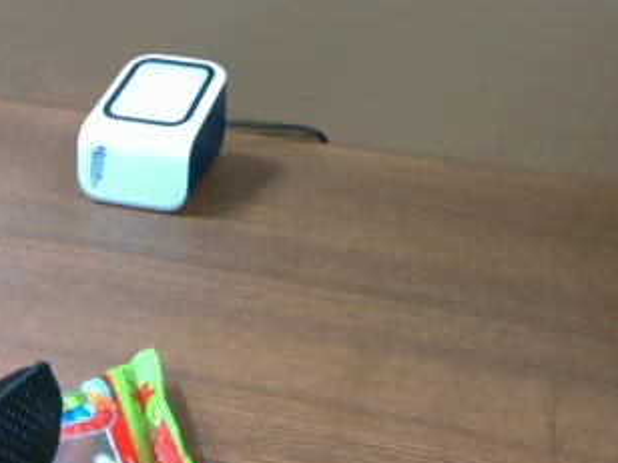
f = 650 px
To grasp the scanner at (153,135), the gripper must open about 11 centimeters.
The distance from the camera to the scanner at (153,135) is 49 centimeters.
